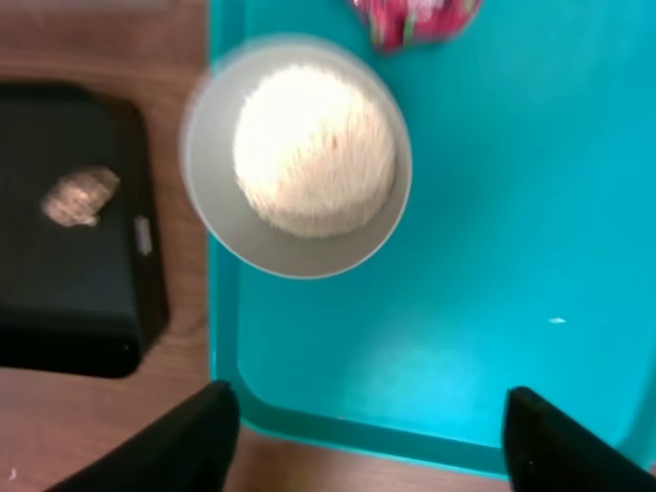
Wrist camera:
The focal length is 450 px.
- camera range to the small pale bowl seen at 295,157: 258 millimetres
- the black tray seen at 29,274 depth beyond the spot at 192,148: 104 millimetres
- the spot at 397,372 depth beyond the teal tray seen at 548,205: 56 millimetres
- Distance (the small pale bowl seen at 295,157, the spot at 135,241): 114 millimetres
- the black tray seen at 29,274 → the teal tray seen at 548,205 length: 363 millimetres
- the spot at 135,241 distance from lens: 286 millimetres
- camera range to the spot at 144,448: 66 millimetres
